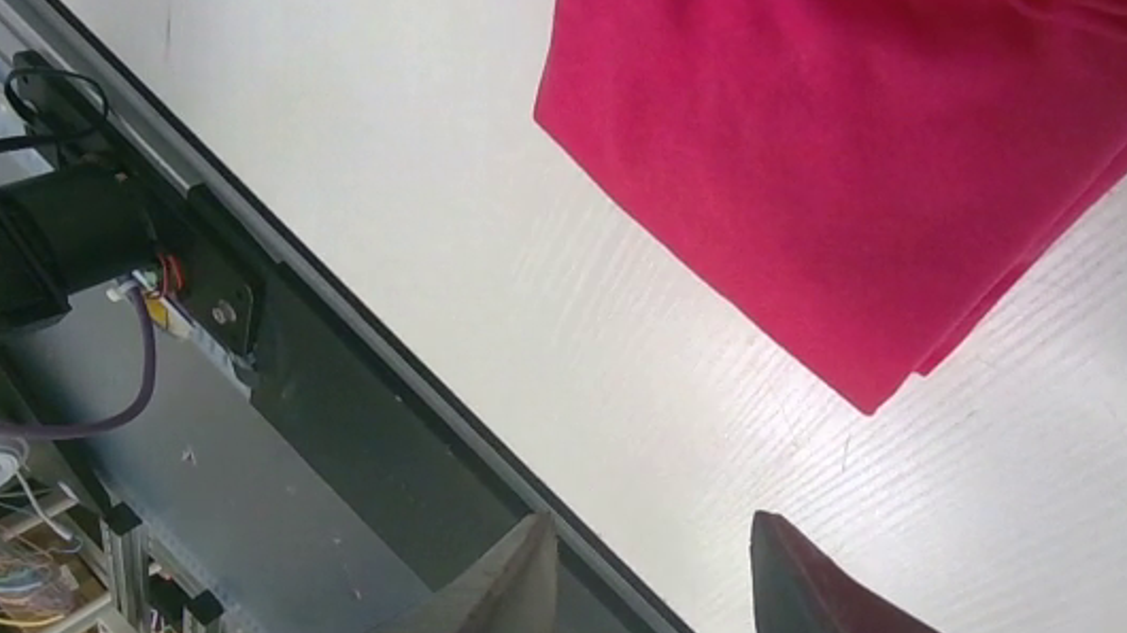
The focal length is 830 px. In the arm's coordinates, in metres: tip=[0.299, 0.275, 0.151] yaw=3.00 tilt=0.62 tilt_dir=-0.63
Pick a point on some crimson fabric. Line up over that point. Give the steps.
Crimson fabric: pixel (858, 113)
Going straight down, the gripper lands at: (876, 287)
Error right in the image ≈ -0.010 m
Error up in the image ≈ 0.045 m
Image right, in the arm's axes = (cos(yaw), sin(yaw)) = (cos(3.00), sin(3.00)) = (-0.990, 0.141)
Image up, in the arm's axes = (-sin(yaw), cos(yaw)) = (-0.141, -0.990)
Move = error right × image right + error up × image up = -0.010 × (-0.990, 0.141) + 0.045 × (-0.141, -0.990) = (0.004, -0.046) m
Goal = tip + move = (0.299, 0.275) + (0.004, -0.046) = (0.303, 0.229) m
Length of the move = √(0.004² + (-0.046)²) = 0.046 m
Lined up before the move (within 0.02 m)? 0.046 ≥ 0.02, so no
